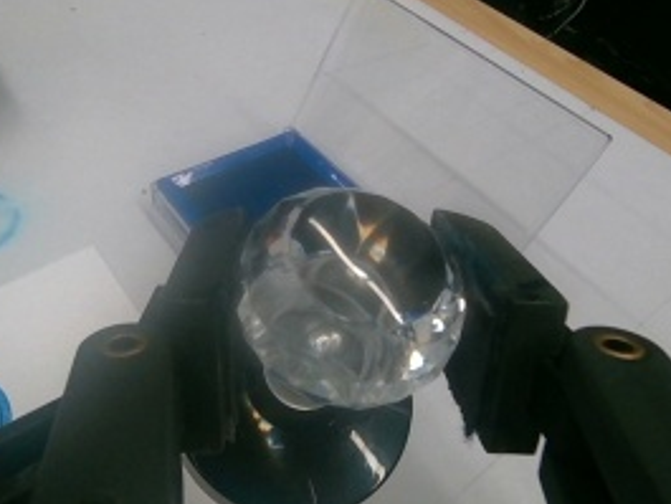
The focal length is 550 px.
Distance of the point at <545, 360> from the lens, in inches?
3.1 inches.
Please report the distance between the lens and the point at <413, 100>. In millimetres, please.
255 millimetres.
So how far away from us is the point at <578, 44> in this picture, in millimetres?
1884 millimetres.
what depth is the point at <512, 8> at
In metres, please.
1.562 metres.
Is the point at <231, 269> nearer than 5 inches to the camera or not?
Yes.
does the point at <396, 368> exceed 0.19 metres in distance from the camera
No.
